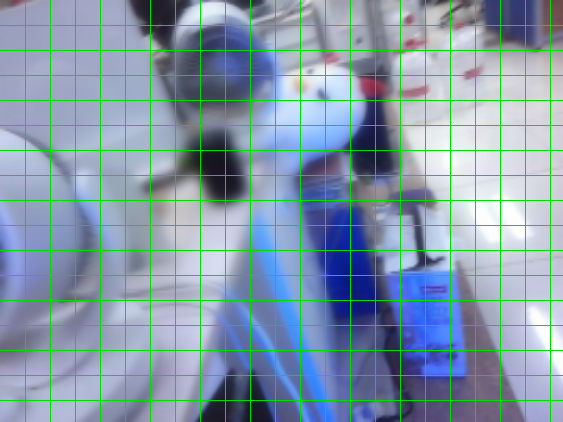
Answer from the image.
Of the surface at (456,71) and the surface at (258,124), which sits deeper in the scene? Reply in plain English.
The surface at (456,71).
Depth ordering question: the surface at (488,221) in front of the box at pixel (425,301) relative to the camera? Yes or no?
No.
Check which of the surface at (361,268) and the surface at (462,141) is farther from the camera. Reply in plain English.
The surface at (462,141), by depth.
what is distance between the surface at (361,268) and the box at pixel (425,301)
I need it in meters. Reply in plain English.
Looks like 0.36 metres.
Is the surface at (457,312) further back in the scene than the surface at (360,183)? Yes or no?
No.
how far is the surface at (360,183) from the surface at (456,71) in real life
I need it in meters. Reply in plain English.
1.93 metres or so.
